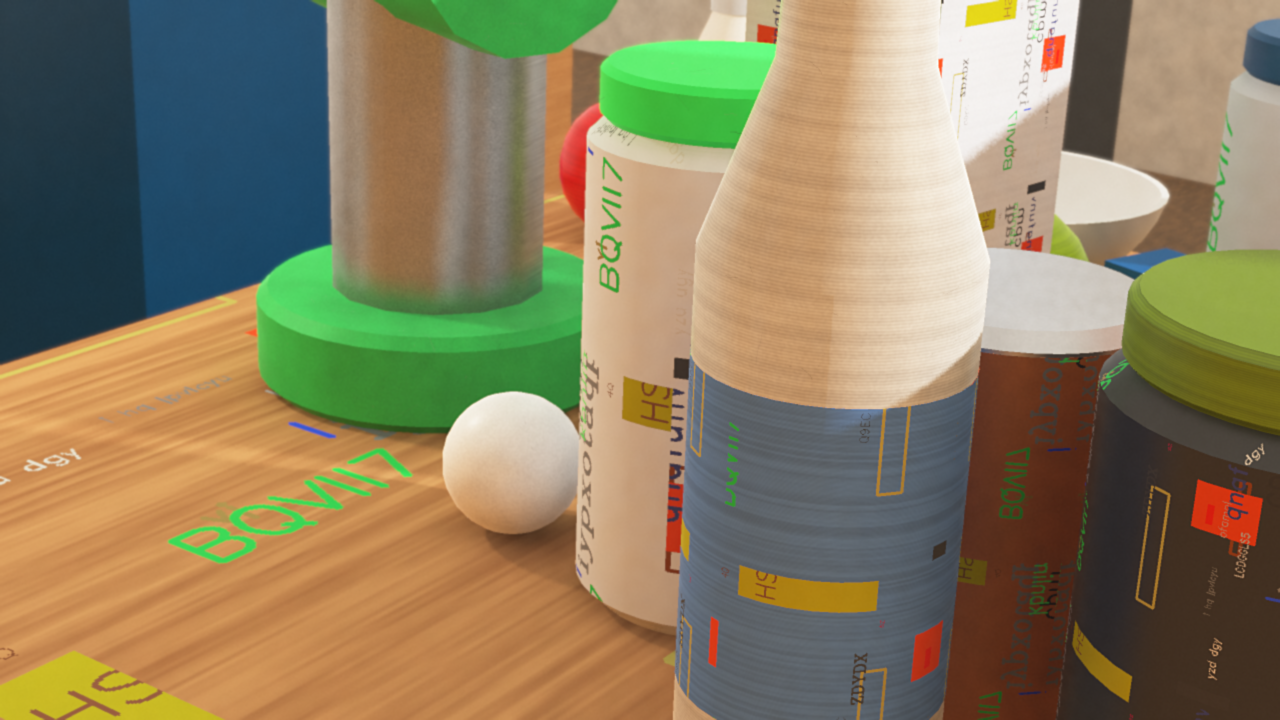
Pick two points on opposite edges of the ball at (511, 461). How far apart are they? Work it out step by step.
Real span: about 4.2 cm
Opposite edges: (511, 392), (511, 533)
Apparent span = 533 - 392 = 141 px
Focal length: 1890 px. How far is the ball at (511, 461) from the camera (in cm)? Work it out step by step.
Depth = focal length * real span / apparent span = 1890 * 4.2 / 141 = 56.3 cm
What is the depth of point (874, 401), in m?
0.367
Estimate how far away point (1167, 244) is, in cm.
402.9
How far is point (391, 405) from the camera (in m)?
0.641
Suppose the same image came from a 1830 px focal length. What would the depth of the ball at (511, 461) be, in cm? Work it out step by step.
Depth = focal length * real span / apparent span = 1830 * 4.2 / 141 = 54.5 cm
